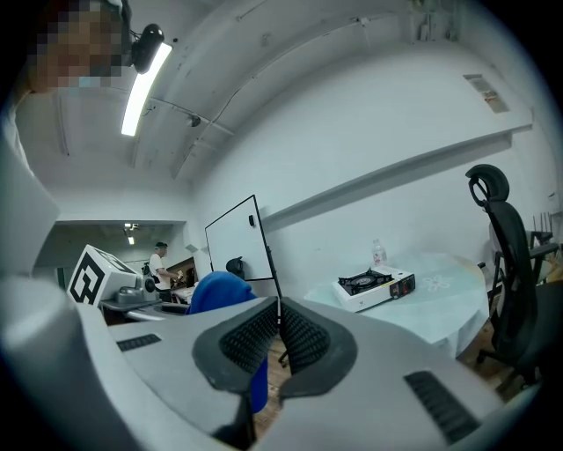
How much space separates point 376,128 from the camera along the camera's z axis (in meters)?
0.849

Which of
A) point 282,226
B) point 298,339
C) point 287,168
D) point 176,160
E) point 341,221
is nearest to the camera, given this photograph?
point 298,339

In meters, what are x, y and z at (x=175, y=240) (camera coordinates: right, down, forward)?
(-2.999, 0.302, 3.118)

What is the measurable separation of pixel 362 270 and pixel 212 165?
2.734 meters

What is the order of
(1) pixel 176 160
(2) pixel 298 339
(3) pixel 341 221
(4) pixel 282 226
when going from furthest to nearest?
1. (1) pixel 176 160
2. (4) pixel 282 226
3. (3) pixel 341 221
4. (2) pixel 298 339

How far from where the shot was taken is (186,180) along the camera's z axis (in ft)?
8.366

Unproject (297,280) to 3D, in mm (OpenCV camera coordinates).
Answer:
(166, 576, 1461)

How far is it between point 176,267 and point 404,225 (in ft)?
16.093

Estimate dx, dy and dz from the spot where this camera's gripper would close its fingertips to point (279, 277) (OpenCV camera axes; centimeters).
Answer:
(-4.1, 53.9, 148.7)

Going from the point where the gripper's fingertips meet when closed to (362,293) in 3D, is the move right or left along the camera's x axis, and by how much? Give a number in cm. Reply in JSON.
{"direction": "right", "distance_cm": 32.2}

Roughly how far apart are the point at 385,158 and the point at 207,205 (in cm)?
260.6

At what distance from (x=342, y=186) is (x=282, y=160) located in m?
0.692

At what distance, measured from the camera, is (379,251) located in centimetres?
70.8

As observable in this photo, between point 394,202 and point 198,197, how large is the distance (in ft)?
10.216

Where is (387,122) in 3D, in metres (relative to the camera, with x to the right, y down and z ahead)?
(0.904, -0.929, 0.788)

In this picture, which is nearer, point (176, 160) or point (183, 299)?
point (183, 299)

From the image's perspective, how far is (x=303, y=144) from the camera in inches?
47.96

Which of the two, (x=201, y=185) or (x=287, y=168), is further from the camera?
(x=201, y=185)

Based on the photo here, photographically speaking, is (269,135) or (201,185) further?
(201,185)

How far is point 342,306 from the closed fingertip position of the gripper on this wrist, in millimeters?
591

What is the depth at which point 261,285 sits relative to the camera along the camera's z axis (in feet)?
5.674

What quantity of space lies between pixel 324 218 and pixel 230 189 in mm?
1373

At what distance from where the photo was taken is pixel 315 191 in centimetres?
117.5

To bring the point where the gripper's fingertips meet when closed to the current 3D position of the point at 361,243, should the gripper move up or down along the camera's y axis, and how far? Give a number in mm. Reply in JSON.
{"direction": "down", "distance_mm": 70}

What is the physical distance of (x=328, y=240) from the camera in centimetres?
127.3

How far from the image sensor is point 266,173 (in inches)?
57.93

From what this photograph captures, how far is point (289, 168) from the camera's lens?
1310 mm
